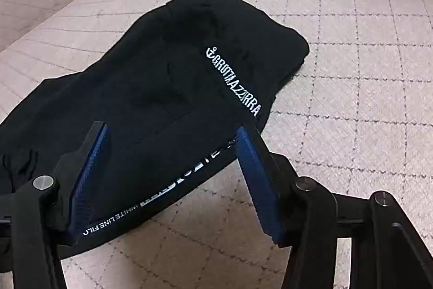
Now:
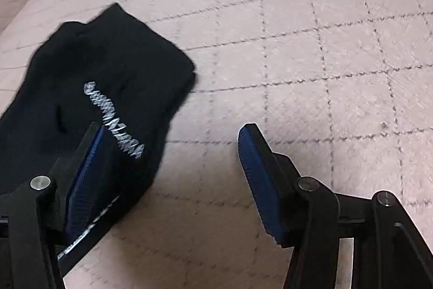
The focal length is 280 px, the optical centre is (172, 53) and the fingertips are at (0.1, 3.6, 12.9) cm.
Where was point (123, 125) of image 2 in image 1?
[242, 87]
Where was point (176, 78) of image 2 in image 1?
[294, 58]
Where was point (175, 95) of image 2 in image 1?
[288, 73]
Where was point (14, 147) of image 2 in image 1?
[96, 99]
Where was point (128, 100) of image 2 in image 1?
[251, 67]
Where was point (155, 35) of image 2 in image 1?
[273, 22]
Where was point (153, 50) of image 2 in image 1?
[272, 33]
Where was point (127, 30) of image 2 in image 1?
[245, 13]
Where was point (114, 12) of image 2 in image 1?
out of view
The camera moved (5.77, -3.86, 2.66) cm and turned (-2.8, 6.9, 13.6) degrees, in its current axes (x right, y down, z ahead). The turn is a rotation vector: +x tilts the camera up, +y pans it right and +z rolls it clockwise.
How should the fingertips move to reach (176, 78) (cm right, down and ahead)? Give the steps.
Match in image 1: (294, 58)
Lens distortion: too large to triangulate
Estimated depth ≈ 16.5 cm
Right of the camera = (x − centre x) × depth / focal length = (176 − 172) × 16.5 / 280 = 0.2 cm
Down from the camera = (y − centre y) × depth / focal length = (78 − 53) × 16.5 / 280 = 1.5 cm
Offset = (right, down, depth) − fingertips = (0.2, 1.5, 16.5) − (0.1, 3.6, 12.9) = (0.1, -2.1, 3.6) cm
Between the fingers? no
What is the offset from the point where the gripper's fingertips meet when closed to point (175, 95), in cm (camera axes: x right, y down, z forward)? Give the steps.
Match in image 1: (288, 73)
Lens distortion: too large to triangulate
Estimated depth ≈ 16.4 cm
Right of the camera = (x − centre x) × depth / focal length = (175 − 172) × 16.4 / 280 = 0.2 cm
Down from the camera = (y − centre y) × depth / focal length = (95 − 53) × 16.4 / 280 = 2.5 cm
Offset = (right, down, depth) − fingertips = (0.2, 2.5, 16.4) − (0.1, 3.6, 12.9) = (0.1, -1.1, 3.5) cm
Between the fingers? no
